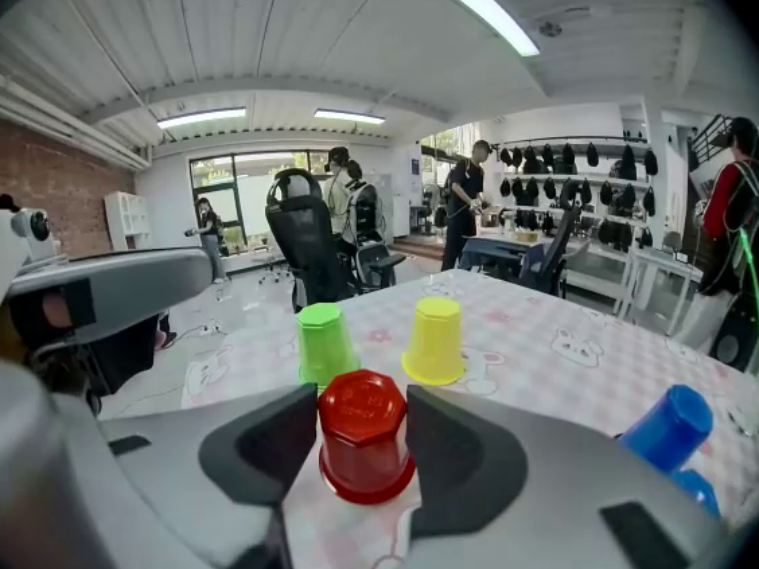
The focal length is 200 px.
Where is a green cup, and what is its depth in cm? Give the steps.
Position in the image: (323, 342)
Edges: (297, 352), (349, 335)
Apparent size = sqrt((349 - 297)**2 + (352 - 335)**2) = 55 px
Actual size ~ 5.6 cm
Distance = focal length * actual size / apparent size = 200 * 5.6 / 55 = 20.4 cm
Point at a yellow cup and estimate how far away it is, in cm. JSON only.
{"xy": [436, 339], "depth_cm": 18.5}
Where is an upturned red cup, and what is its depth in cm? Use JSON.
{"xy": [364, 452], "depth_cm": 7.8}
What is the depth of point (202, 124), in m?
2.366
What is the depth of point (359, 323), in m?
0.327
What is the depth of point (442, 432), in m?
0.070
